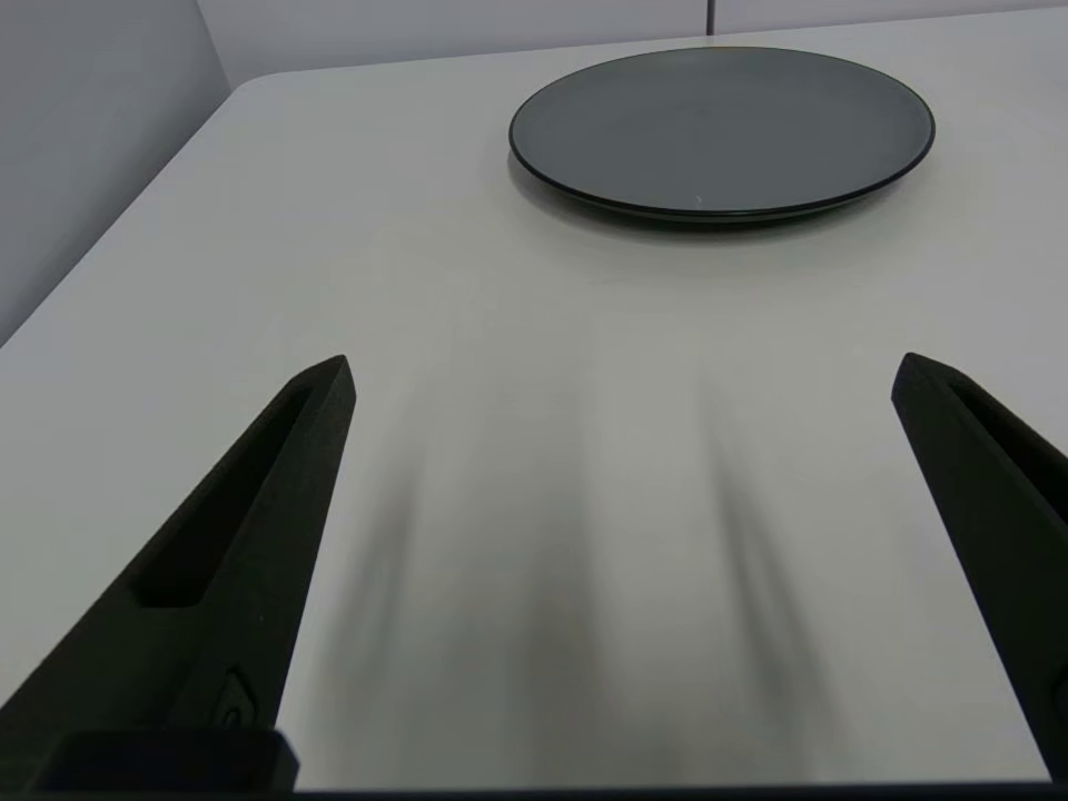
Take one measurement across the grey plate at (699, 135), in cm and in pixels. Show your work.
Real size ≈ 22.0 cm
Edges: (510, 135), (933, 135)
Apparent size = 933 − 510 = 423 px
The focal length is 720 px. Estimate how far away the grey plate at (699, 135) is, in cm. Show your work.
Distance = focal length × real size ÷ apparent size = 720 × 22.0 ÷ 423 = 37.4 cm
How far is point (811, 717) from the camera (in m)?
0.176
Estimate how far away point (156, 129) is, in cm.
48.0
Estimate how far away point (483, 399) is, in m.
0.271
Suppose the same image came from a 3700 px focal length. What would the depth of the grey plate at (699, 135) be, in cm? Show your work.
Distance = focal length × real size ÷ apparent size = 3700 × 22.0 ÷ 423 = 192.4 cm
